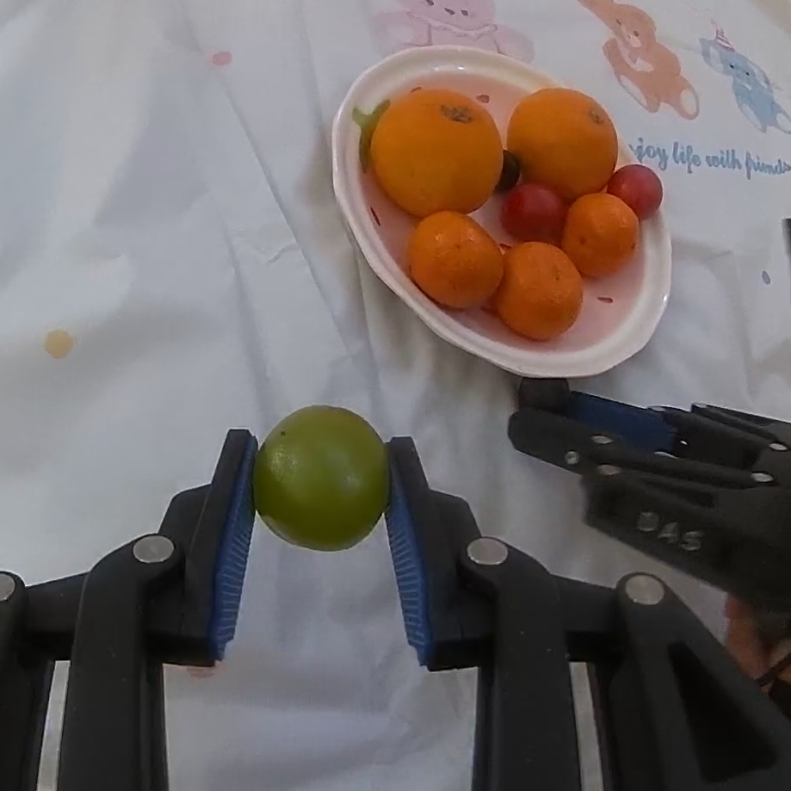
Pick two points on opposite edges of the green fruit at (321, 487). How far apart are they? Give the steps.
Real size ≈ 3.1 cm
Edge pixels: (321, 405), (321, 549)
Size in pixels = 549 - 405 = 144 px
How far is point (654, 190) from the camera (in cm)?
24.6
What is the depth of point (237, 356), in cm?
19.7
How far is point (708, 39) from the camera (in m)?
0.366
